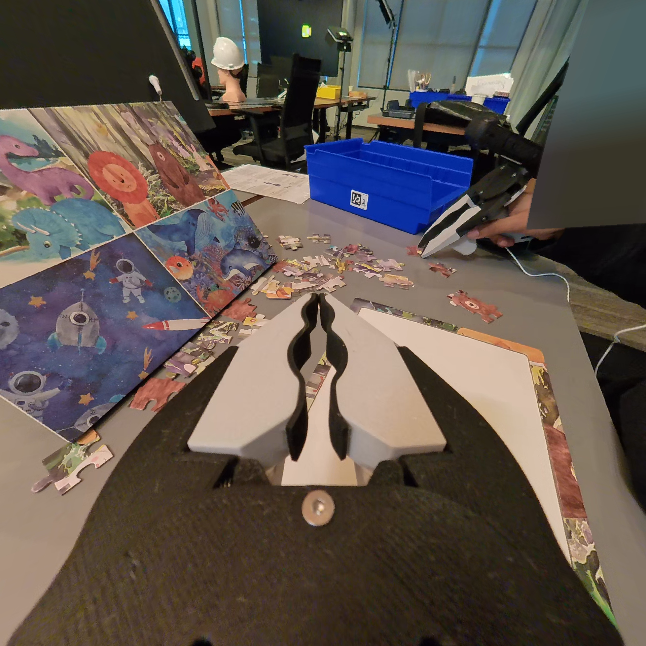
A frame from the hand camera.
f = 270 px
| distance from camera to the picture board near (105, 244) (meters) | 0.239 |
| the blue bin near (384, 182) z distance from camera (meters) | 0.488 |
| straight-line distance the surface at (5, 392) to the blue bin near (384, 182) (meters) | 0.536 |
